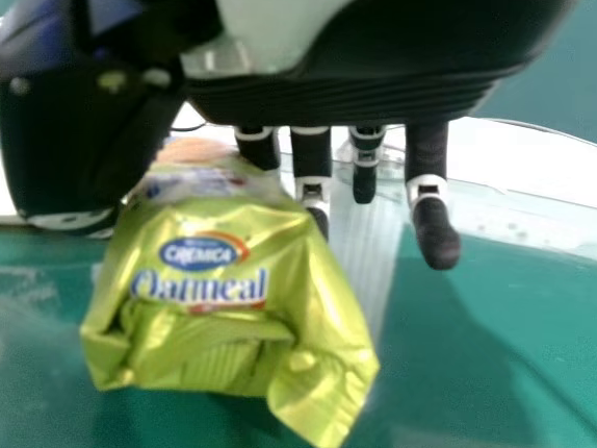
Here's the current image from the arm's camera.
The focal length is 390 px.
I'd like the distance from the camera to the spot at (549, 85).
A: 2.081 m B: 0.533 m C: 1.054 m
B
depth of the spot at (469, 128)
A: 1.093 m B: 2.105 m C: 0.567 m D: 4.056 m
C
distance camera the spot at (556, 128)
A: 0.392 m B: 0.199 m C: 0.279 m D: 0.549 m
D
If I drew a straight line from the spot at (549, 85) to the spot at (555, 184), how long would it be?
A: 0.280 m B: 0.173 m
B
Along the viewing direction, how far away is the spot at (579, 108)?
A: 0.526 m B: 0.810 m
A
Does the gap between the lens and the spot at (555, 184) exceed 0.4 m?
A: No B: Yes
B
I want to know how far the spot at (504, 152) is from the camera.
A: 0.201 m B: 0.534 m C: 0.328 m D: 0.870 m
B
